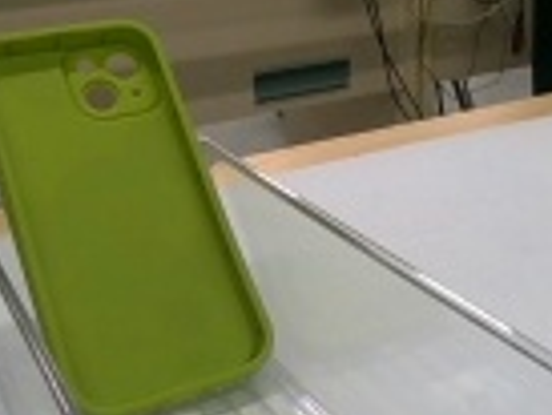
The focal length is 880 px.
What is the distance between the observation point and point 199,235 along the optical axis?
326 mm

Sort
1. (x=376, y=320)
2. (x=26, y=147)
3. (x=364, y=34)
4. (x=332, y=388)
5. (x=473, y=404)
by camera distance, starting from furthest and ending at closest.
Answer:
(x=364, y=34), (x=26, y=147), (x=332, y=388), (x=376, y=320), (x=473, y=404)

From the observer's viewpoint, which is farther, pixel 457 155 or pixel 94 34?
pixel 457 155

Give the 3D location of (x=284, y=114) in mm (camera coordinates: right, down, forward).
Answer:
(18, -211, 1977)

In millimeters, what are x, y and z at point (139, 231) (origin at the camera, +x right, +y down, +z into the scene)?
(-50, 9, 320)

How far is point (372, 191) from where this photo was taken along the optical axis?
0.487m

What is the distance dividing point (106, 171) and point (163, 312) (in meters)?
0.059

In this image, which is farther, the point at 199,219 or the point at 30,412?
the point at 199,219

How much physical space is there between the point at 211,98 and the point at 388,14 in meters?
0.397

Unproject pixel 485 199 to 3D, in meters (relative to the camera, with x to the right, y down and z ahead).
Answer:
(0.113, -0.005, 0.472)

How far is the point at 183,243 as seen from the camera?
32.3cm

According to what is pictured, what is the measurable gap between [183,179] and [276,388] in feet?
0.283

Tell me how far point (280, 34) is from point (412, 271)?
1.463 meters

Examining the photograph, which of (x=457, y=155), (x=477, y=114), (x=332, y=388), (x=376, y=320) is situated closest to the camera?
(x=376, y=320)

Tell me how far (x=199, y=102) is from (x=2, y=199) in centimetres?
134.0

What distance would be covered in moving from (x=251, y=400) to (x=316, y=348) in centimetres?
3.1

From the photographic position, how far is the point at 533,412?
7.79 inches

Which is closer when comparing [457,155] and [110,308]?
[110,308]

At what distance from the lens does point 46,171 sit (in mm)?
320

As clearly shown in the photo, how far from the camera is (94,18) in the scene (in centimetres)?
148.6

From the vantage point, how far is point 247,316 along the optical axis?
316mm

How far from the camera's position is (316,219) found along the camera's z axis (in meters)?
0.270

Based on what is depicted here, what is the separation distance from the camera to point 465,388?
220mm
